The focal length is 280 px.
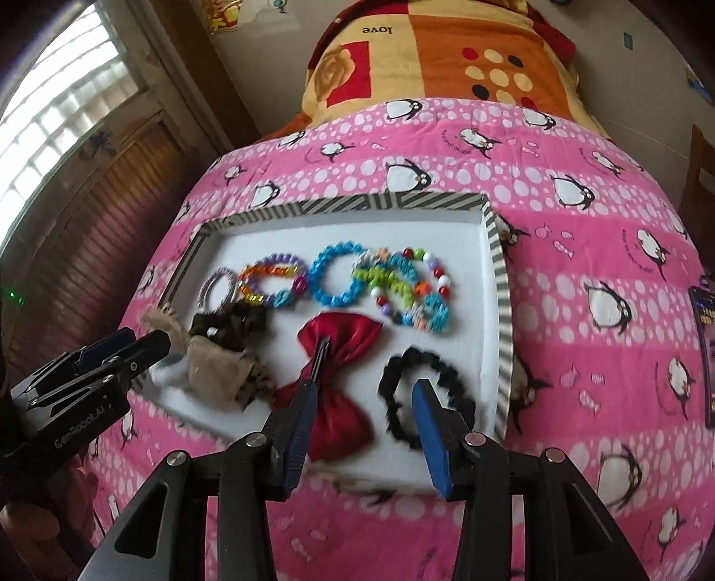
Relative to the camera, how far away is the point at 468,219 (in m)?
0.232

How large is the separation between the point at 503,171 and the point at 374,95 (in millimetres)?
243

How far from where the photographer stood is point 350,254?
0.252 metres

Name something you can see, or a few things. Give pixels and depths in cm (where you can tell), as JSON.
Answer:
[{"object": "black scrunchie", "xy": [447, 384], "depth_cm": 16.8}, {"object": "red bow clip", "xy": [342, 427], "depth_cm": 17.0}, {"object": "orange pillow", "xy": [447, 58]}, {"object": "pink blanket", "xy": [581, 313], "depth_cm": 17.3}, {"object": "grey hair tie", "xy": [217, 285]}]

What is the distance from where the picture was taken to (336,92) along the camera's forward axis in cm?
35.2

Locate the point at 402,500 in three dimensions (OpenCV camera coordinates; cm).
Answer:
(2.8, 12.0, 15.0)

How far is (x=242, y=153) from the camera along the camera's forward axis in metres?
0.416

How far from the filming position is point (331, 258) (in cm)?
25.5

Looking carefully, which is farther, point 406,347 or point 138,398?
point 138,398

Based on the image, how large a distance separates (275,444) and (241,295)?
201 mm

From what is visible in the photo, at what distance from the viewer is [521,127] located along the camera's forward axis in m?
0.252

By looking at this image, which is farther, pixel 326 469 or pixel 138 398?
pixel 138 398

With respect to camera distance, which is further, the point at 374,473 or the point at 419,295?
the point at 419,295

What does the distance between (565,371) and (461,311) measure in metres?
0.096

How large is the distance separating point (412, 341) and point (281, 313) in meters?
0.119

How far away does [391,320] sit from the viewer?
20.6cm

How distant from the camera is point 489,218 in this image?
0.196 meters

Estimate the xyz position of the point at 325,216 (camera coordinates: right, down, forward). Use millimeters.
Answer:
(-36, -103, 269)
